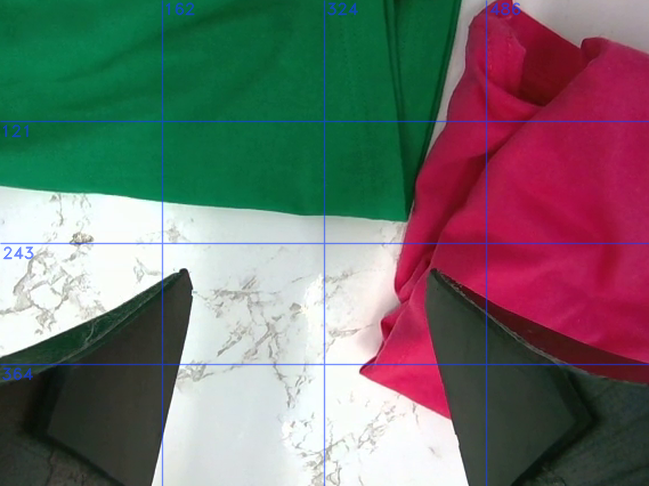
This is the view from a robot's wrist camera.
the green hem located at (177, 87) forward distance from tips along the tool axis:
103 millimeters
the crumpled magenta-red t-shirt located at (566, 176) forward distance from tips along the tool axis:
53 millimeters
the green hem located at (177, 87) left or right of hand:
Left
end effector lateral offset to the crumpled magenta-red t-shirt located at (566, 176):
Right by 108 millimeters
